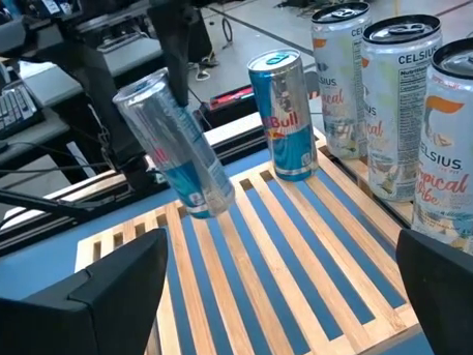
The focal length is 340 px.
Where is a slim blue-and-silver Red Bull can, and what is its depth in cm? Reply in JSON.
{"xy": [275, 67], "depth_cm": 30.6}
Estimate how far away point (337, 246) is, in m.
0.30
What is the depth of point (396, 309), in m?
0.25
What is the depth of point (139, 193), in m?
0.71
